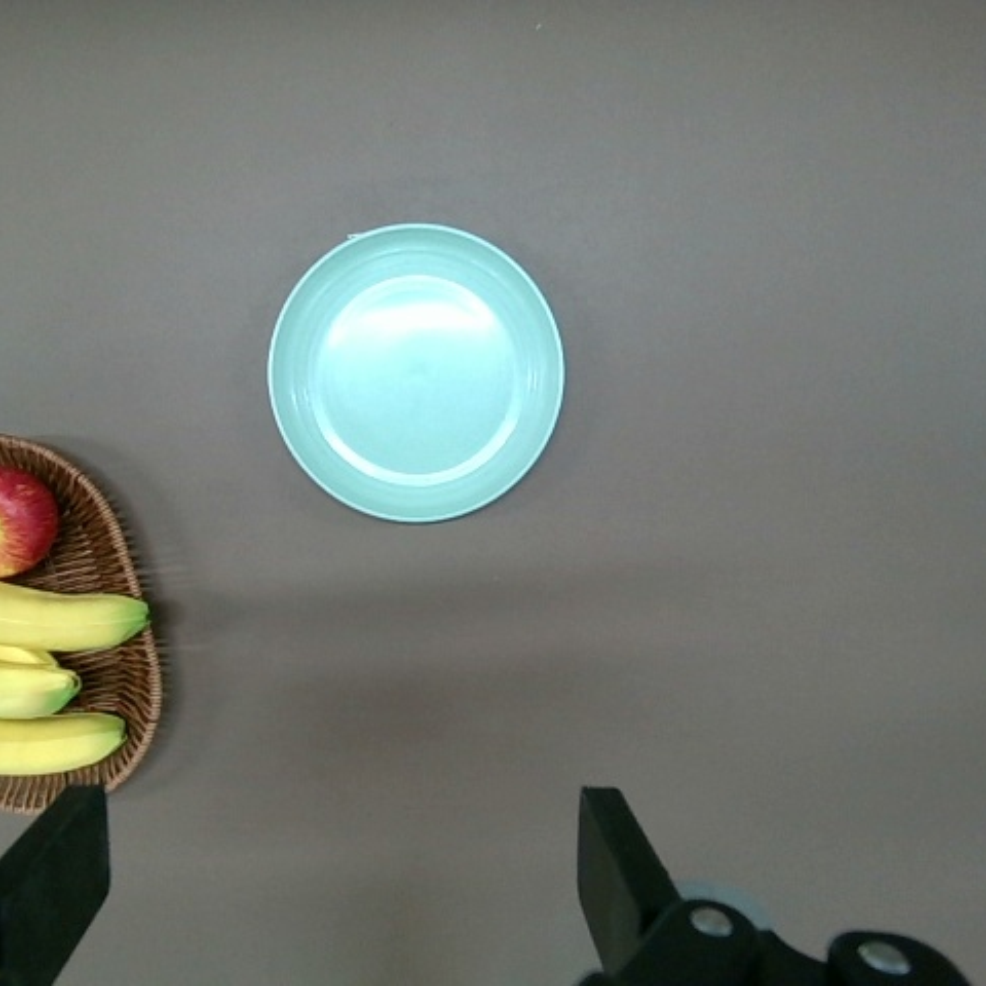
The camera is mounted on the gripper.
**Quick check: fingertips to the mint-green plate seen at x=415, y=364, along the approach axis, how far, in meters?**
around 0.395m

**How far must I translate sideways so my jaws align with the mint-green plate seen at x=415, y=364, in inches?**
0.9in to the right

